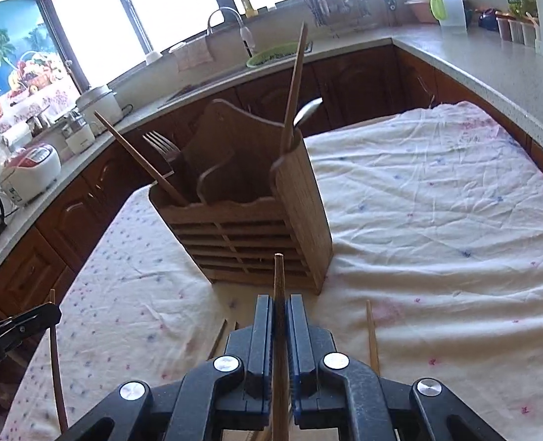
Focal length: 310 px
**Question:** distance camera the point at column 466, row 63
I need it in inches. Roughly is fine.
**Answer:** 20 in

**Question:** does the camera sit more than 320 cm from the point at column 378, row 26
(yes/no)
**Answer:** no

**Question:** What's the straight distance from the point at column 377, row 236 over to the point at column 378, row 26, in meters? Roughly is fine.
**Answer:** 1.48 m

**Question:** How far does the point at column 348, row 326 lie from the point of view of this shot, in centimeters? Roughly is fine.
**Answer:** 25 cm

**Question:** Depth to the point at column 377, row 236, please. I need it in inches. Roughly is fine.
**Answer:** 12 in

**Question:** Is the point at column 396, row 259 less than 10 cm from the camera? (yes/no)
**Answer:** no

